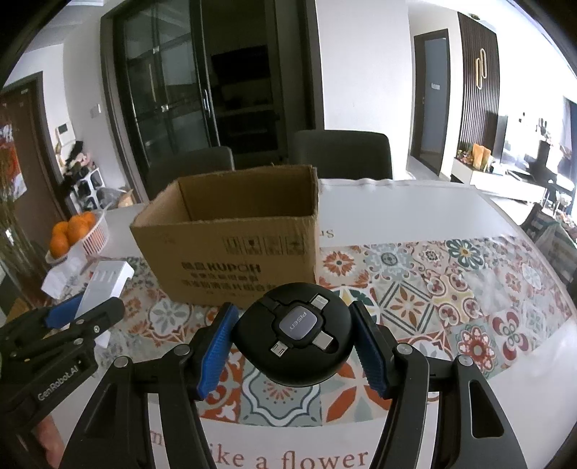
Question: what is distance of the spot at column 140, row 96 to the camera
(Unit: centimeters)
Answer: 108.3 centimeters

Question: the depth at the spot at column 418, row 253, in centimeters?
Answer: 36.6 centimeters

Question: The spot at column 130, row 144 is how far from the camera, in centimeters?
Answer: 129.8 centimeters

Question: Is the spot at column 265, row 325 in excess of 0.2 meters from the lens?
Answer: No

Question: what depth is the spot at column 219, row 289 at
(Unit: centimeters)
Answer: 27.8 centimeters

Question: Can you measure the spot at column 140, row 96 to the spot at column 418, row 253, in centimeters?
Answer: 193.2 centimeters

